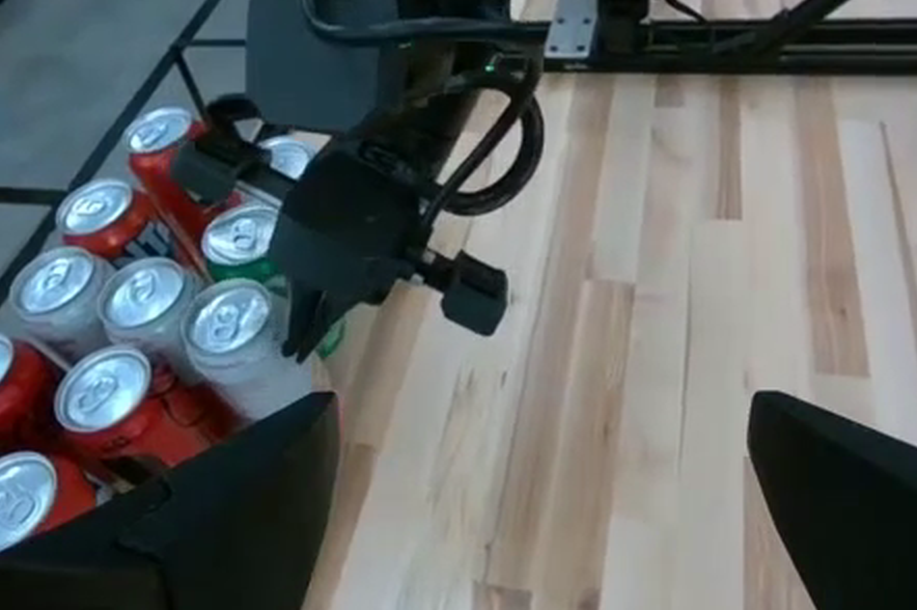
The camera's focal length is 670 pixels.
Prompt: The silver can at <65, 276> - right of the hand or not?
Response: nope

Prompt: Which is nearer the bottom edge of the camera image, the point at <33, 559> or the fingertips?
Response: the point at <33, 559>

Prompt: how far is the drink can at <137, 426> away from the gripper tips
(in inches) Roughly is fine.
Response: 13in

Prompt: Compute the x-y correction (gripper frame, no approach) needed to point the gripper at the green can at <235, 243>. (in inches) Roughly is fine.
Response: 7in to the left, 2in down

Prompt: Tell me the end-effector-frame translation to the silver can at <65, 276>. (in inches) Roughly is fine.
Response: 11in to the left, 3in down, 12in forward

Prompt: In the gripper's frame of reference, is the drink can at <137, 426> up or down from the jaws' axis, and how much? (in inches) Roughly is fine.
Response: 5in down

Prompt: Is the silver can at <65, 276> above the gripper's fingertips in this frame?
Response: yep

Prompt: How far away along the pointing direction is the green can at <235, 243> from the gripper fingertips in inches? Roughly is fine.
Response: 12in

